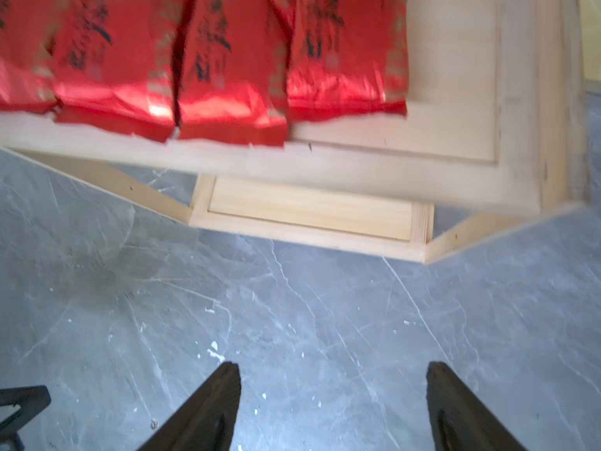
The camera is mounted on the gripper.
Operator: how far in front of the tool tip is the red sachet @ (348, 75), along the approach
In inches, please. A rough figure will do. Return JSON.
Robot: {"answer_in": 3}
Operator: Calculate the tool-frame translation, excluding approach, that aligns the gripper with the red sachet @ (348, 75). In inches, please. A rough figure will do. Return JSON. Positive means right and down.
Robot: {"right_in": 0, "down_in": -4}
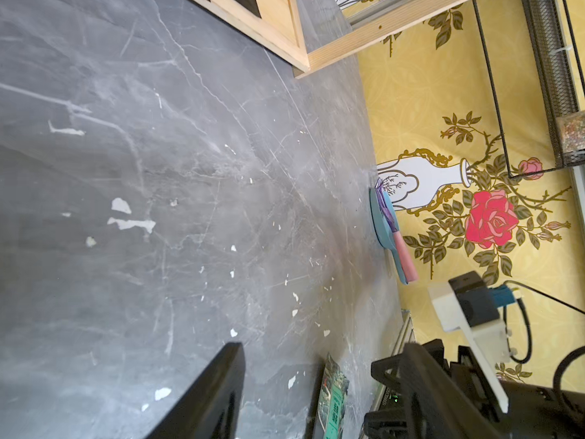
Operator: how far in front of the tool tip is the green label @ (336, 405), along the approach
In inches, please. A rough figure will do. Return JSON.
Robot: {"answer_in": 4}
Operator: Calculate the tool-frame translation, excluding approach, that aligns the gripper with the green packet @ (328, 430). In inches, please. A rough figure will do. Return JSON. Use signs: + is right and down.
Robot: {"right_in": 0, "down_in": 9}
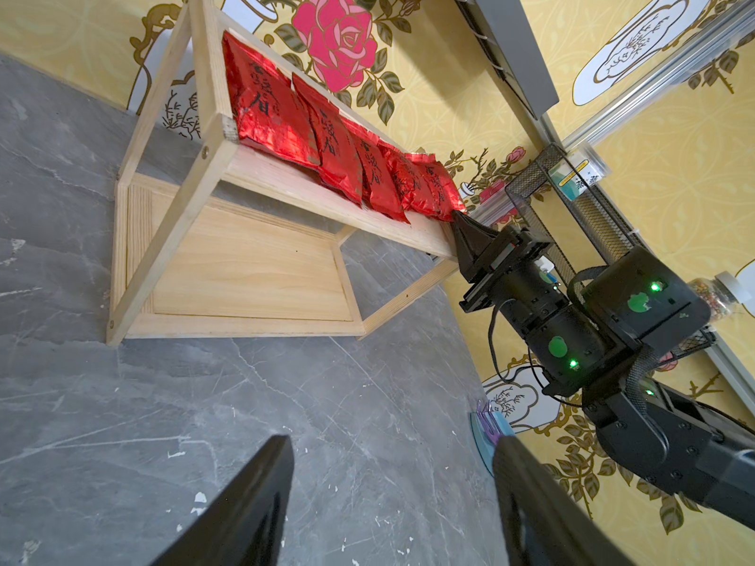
Operator: how far in front of the tool tip is the red sachet @ (339, 170), along the approach
In inches, please. A rough figure will do. Return JSON.
Robot: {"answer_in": 7}
Operator: Calculate the tool-frame translation, excluding approach, that aligns the gripper with the red sachet @ (339, 170). In inches, please. A rough figure will do. Return JSON. Count right and down as positive.
Robot: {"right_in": -1, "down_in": -2}
